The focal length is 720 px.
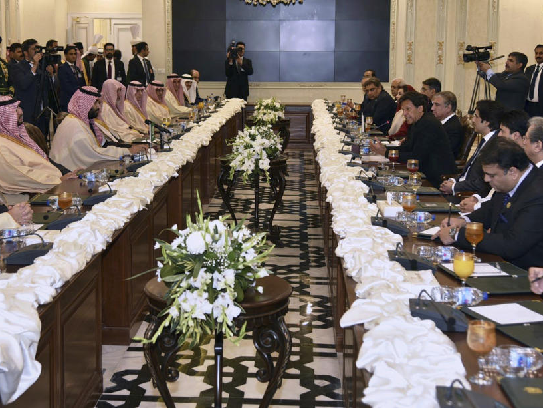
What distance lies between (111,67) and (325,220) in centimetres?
887

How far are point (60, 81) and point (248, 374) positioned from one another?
819 cm

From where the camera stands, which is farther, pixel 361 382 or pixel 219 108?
pixel 219 108

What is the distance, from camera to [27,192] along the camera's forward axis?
541 cm

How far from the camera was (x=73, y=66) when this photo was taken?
1136 centimetres

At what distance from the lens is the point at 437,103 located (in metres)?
6.63

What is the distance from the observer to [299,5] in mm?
15883

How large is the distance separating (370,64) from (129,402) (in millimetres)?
13479

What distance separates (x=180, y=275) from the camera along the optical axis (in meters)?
2.50

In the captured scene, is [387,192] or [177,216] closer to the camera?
[387,192]

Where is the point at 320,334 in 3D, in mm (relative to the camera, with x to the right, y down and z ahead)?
(305, 821, 4566)

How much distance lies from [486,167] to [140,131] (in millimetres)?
5759

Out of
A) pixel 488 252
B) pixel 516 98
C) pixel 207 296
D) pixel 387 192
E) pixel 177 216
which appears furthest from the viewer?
pixel 516 98

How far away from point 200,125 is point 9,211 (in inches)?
204

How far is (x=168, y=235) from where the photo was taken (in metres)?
5.75

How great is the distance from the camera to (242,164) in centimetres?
654

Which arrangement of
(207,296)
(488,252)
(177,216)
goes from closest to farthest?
(207,296)
(488,252)
(177,216)

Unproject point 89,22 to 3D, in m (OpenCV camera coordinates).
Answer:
(-4.23, -4.20, 16.80)

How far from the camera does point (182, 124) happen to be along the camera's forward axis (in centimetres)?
813

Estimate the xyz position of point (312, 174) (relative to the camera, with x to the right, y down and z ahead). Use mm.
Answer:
(618, -446, 11055)

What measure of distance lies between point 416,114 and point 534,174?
313 cm

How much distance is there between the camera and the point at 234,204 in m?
8.50

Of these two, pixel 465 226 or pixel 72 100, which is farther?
pixel 72 100
